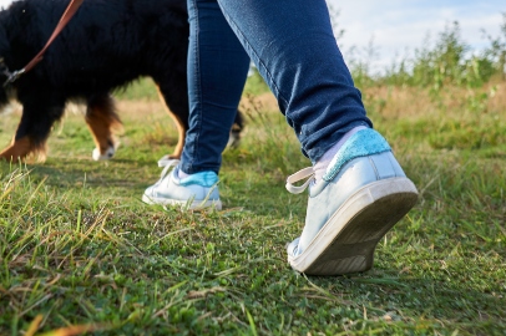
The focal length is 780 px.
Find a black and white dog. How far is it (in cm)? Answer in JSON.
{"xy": [72, 64], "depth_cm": 248.9}
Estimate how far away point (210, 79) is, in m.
1.443
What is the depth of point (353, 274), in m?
1.194
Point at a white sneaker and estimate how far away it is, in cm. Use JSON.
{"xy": [350, 207], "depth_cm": 109.0}
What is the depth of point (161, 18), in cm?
243.4
